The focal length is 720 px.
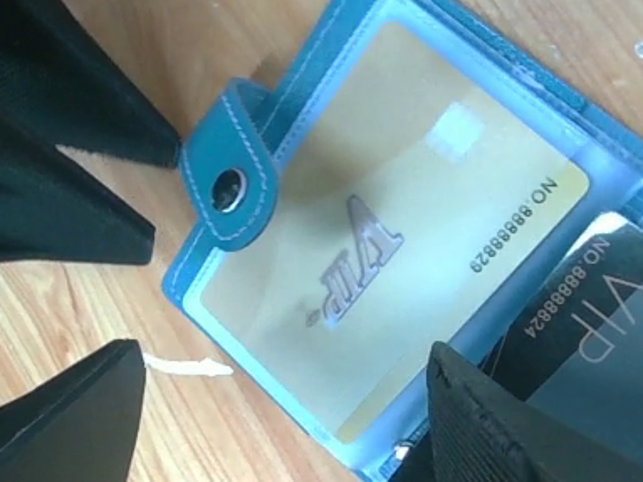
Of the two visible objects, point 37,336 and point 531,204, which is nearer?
point 531,204

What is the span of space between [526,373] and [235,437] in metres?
0.089

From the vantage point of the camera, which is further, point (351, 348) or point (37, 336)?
point (37, 336)

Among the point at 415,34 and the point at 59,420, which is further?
the point at 415,34

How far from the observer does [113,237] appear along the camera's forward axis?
16.3cm

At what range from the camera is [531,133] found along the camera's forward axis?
143 millimetres

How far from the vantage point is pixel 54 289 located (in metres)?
0.222

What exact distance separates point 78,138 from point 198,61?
0.036 meters

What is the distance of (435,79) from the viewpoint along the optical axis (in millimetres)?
149

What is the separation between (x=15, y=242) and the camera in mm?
163

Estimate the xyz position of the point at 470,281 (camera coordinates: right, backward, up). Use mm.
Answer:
(32, -153, -9)

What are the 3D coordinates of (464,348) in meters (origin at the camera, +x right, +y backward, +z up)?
(0.031, -0.156, -0.023)

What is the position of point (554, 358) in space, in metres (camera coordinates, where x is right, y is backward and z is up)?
(0.047, -0.146, -0.024)

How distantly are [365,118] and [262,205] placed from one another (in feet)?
0.104

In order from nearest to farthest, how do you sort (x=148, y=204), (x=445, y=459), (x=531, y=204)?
(x=445, y=459) < (x=531, y=204) < (x=148, y=204)

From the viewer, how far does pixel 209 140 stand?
15.7 centimetres

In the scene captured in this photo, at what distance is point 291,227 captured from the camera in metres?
0.170

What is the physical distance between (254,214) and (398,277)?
0.037 meters

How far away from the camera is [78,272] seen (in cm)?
21.6

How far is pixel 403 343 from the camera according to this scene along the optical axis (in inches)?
6.39

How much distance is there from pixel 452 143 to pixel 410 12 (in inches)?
1.10

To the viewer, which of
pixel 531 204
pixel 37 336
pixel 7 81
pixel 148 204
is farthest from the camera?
pixel 37 336

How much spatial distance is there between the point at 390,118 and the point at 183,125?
6.2 cm
